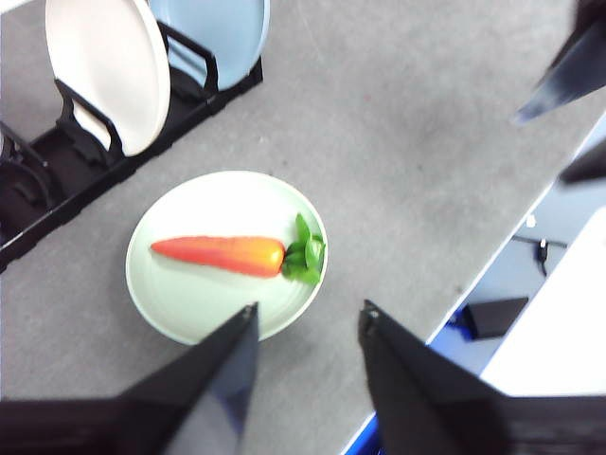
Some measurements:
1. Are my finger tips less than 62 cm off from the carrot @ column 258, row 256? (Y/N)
Y
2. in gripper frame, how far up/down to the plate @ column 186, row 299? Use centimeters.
down by 14.2
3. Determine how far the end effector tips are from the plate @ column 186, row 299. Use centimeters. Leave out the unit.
31.7
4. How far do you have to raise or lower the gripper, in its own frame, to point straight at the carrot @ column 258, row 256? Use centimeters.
down by 10.2
